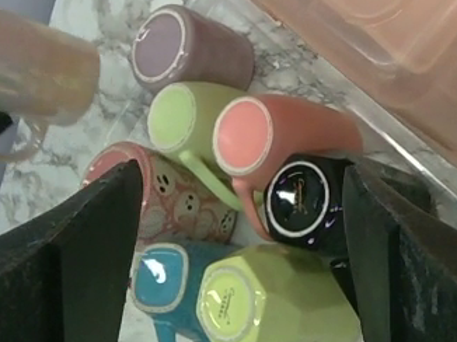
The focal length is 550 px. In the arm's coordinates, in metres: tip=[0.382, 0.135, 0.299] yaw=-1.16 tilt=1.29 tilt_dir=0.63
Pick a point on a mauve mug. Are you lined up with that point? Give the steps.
Mauve mug: at (180, 44)
Going straight down, the gripper lands at: (370, 206)
Error right in the picture ≈ -0.231 m
Error up in the picture ≈ 0.181 m
Picture right, in the arm's axes = (cos(yaw), sin(yaw)) = (cos(-1.16), sin(-1.16)) = (0.399, -0.917)
Picture up, in the arm's axes = (-sin(yaw), cos(yaw)) = (0.917, 0.399)
Move = error right × picture right + error up × picture up = -0.231 × (0.399, -0.917) + 0.181 × (0.917, 0.399) = (0.074, 0.284) m
New position = tip + move = (0.382, 0.135) + (0.074, 0.284) = (0.456, 0.419) m
Distance to move = √(0.074² + 0.284²) = 0.293 m
Lined up (within 0.02 m)? 0.293 ≥ 0.02, so no
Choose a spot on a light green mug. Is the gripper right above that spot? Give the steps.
Light green mug: at (271, 302)
Going straight down, the gripper lands at: (370, 206)
Error right in the picture ≈ -0.129 m
Error up in the picture ≈ -0.033 m
Picture right, in the arm's axes = (cos(yaw), sin(yaw)) = (cos(-1.16), sin(-1.16)) = (0.399, -0.917)
Picture up, in the arm's axes = (-sin(yaw), cos(yaw)) = (0.917, 0.399)
Move = error right × picture right + error up × picture up = -0.129 × (0.399, -0.917) + (-0.033) × (0.917, 0.399) = (-0.082, 0.105) m
New position = tip + move = (0.382, 0.135) + (-0.082, 0.105) = (0.300, 0.240) m
Distance to move = √((-0.082)² + 0.105²) = 0.133 m
Lined up (within 0.02 m)? 0.133 ≥ 0.02, so no
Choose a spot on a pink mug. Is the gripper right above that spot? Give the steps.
Pink mug: at (261, 131)
Going straight down, the gripper lands at: (370, 206)
Error right in the picture ≈ -0.130 m
Error up in the picture ≈ 0.079 m
Picture right, in the arm's axes = (cos(yaw), sin(yaw)) = (cos(-1.16), sin(-1.16)) = (0.399, -0.917)
Picture up, in the arm's axes = (-sin(yaw), cos(yaw)) = (0.917, 0.399)
Move = error right × picture right + error up × picture up = -0.130 × (0.399, -0.917) + 0.079 × (0.917, 0.399) = (0.021, 0.151) m
New position = tip + move = (0.382, 0.135) + (0.021, 0.151) = (0.403, 0.286) m
Distance to move = √(0.021² + 0.151²) = 0.152 m
Lined up (within 0.02 m)? 0.152 ≥ 0.02, so no
